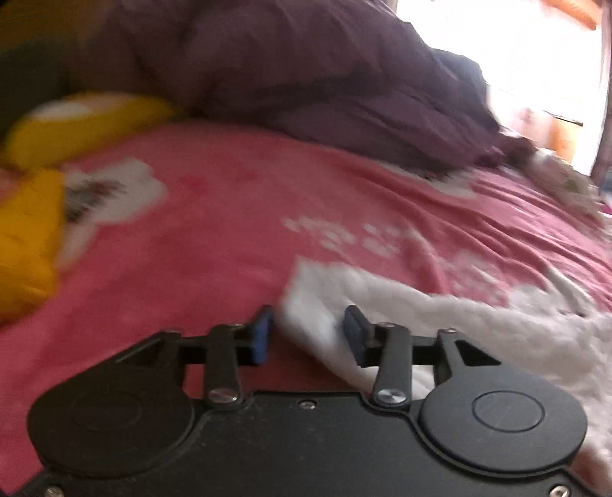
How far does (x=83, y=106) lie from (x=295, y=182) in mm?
473

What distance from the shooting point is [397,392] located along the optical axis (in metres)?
0.061

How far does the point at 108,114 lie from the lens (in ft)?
1.310

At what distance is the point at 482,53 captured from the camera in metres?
2.194

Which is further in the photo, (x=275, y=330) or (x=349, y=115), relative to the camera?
(x=349, y=115)

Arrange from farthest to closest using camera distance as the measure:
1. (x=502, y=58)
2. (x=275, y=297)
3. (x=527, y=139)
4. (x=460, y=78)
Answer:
(x=502, y=58) > (x=527, y=139) > (x=460, y=78) > (x=275, y=297)

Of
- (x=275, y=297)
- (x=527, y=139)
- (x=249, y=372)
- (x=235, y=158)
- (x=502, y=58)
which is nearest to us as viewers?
(x=249, y=372)

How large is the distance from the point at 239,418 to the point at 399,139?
1.595 feet

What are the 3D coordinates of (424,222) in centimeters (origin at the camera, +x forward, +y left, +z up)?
(28.6, -12.5, 2.6)

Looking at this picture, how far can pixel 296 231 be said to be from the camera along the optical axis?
0.249 m

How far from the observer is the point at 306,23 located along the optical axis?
367mm

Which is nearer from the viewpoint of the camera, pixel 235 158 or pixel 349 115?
pixel 235 158

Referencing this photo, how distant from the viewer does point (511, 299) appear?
202mm

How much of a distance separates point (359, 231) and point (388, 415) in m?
0.218

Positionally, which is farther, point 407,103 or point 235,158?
point 407,103

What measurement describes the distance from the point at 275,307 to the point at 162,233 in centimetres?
12.2

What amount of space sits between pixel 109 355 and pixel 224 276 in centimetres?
9.5

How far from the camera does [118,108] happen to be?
418 millimetres

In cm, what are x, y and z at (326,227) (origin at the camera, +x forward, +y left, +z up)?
(26.0, -1.7, 1.8)

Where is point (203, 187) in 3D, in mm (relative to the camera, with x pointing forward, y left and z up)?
(295, 115, 66)

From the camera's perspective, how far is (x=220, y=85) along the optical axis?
0.470 meters

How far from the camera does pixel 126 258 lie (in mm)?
184

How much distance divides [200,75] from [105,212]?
0.356m
